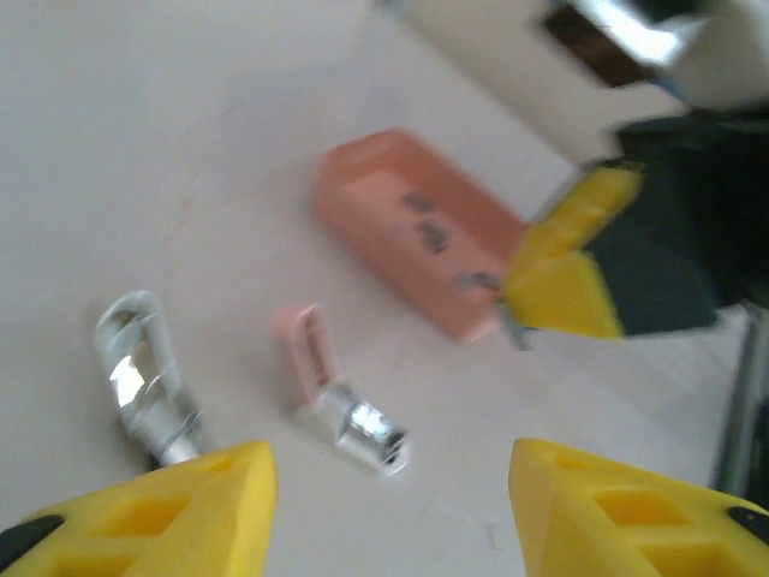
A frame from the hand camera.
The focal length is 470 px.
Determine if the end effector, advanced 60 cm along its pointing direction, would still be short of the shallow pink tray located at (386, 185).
nope
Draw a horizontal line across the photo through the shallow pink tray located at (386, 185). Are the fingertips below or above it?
below
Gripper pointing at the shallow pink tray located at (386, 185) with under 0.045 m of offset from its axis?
yep
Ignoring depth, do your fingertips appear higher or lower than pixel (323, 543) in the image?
higher
